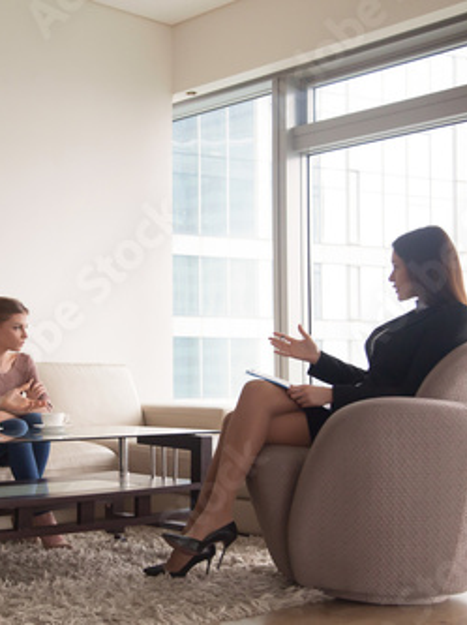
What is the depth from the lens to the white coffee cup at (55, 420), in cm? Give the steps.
Opposite edges: (41, 420), (67, 419)
Real size parallel to the image plane ≈ 8.9 cm
Apparent size = sqrt((67 - 41)^2 + (420 - 419)^2) = 26 px
Focal length ≈ 990 px
Distance from the camera = focal length * real size / apparent size = 990 * 8.9 / 26 = 338.9 cm
